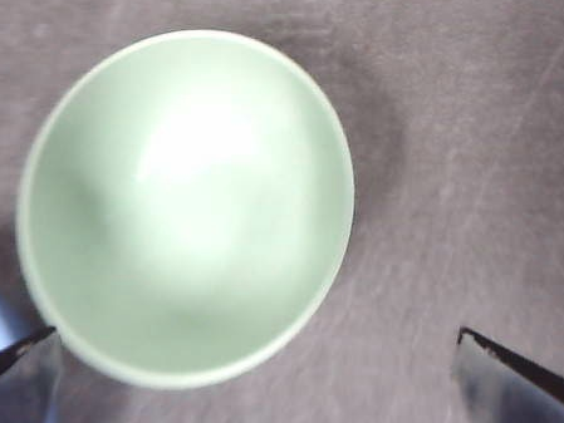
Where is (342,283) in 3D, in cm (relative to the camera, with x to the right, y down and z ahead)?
(2.7, 3.2, 25.2)

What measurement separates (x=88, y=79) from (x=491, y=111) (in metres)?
0.169

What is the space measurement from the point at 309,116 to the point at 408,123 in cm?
6.6

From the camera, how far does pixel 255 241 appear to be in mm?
260

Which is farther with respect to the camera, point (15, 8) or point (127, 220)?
point (15, 8)

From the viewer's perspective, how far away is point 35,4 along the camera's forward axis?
0.314 meters

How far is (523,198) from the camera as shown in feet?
0.794

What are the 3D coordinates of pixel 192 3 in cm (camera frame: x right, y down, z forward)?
(-4.5, -10.6, 29.2)

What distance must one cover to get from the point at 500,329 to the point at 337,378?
70mm

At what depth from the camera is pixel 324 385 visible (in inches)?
9.65

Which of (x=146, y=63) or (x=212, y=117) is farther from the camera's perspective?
(x=212, y=117)

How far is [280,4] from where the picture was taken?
0.922 ft

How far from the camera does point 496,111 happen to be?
0.822ft

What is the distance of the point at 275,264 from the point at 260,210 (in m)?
0.026

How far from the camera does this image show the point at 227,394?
0.254 metres

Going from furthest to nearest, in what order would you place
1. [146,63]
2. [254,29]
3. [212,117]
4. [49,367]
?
[254,29] > [212,117] > [146,63] > [49,367]

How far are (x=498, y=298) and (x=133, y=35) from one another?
0.217 meters

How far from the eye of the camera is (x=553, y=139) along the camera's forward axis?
244 millimetres

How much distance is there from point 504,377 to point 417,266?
0.136 m

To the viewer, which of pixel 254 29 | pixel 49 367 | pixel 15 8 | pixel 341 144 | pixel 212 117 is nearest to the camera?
pixel 49 367

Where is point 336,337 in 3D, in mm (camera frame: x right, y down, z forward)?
(24, 55, 248)

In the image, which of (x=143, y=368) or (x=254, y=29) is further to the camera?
(x=254, y=29)

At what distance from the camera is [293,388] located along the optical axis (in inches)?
9.76
